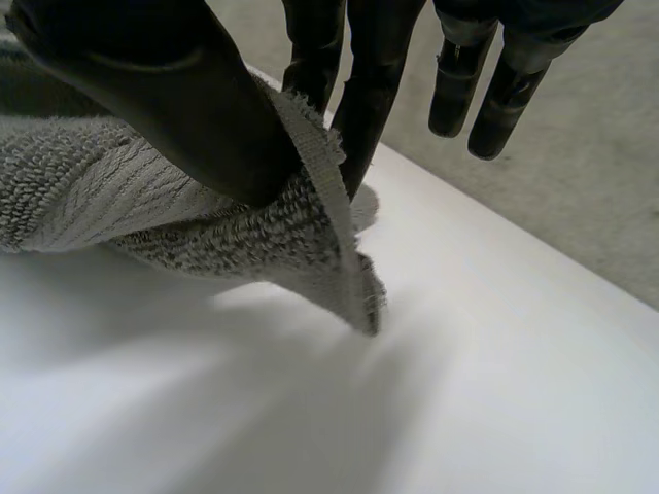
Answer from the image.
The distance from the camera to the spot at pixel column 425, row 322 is 14.8 inches.
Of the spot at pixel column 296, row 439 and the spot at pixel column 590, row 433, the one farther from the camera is the spot at pixel column 590, row 433.
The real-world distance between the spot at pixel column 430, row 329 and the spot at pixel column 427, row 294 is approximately 1.8 inches.
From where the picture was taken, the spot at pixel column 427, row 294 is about 16.1 inches away.
